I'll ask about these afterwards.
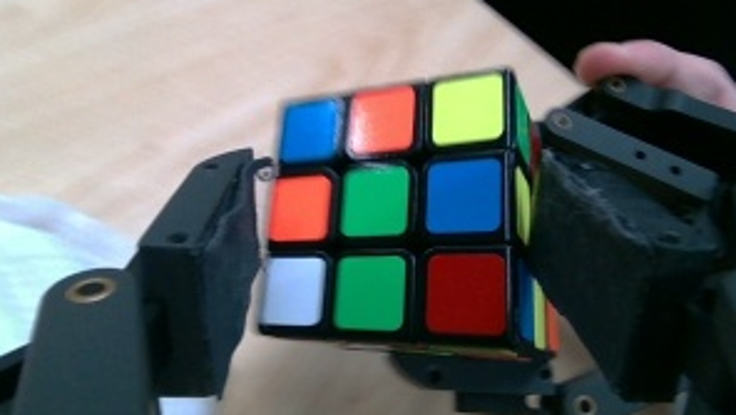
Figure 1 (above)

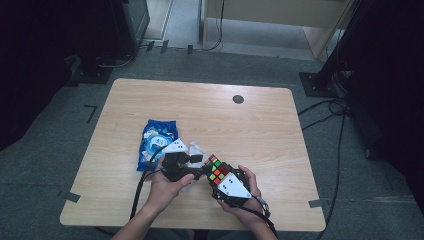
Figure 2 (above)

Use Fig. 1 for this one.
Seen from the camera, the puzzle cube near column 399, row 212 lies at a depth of 12 cm.
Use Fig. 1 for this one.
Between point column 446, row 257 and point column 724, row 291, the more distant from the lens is point column 446, row 257.
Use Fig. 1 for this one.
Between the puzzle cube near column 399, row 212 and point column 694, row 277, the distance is 6 cm.
